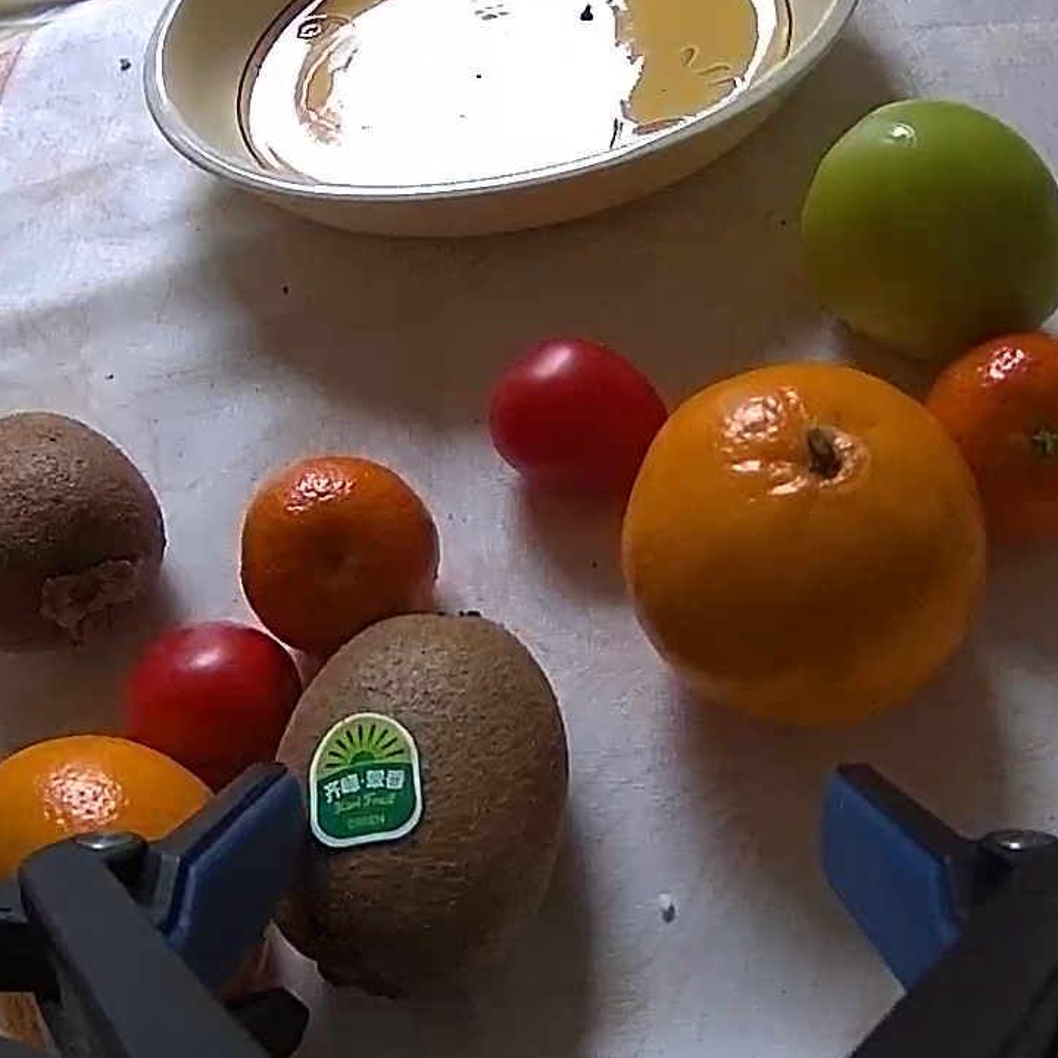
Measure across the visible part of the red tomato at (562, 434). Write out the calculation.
True size ≈ 3.0 cm
Edges: (538, 483), (608, 347)
Apparent size = √((608 - 538)² + (483 - 347)²) = 153 px
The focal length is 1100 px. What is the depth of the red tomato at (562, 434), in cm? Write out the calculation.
Distance from the camera = focal length · true size / apparent size = 1100 · 3.0 / 153 = 21.6 cm
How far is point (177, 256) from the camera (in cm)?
28.1
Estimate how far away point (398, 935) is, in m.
0.153
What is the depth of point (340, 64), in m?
0.304
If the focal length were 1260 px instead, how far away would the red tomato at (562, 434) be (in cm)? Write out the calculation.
Distance from the camera = focal length · true size / apparent size = 1260 · 3.0 / 153 = 24.7 cm
